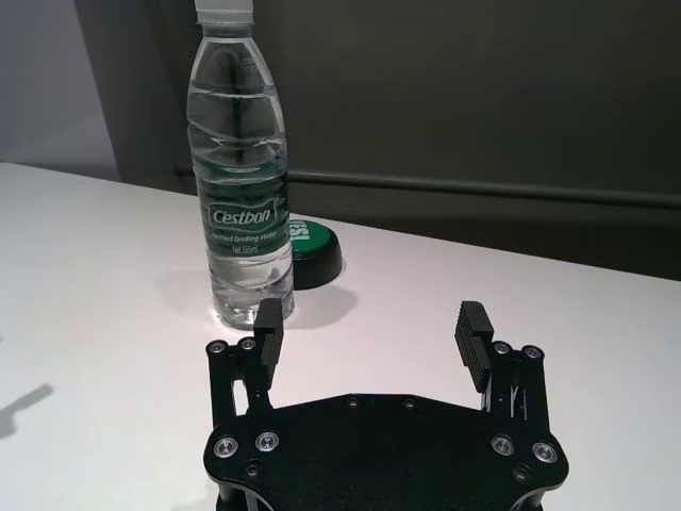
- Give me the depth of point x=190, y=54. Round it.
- approx. 79 centimeters
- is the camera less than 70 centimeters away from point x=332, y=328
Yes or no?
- yes
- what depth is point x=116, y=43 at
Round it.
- approx. 59 centimeters
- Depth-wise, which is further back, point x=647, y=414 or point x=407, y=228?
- point x=407, y=228
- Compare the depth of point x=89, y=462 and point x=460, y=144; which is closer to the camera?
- point x=89, y=462
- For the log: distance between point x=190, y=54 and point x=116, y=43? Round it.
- approx. 22 centimeters
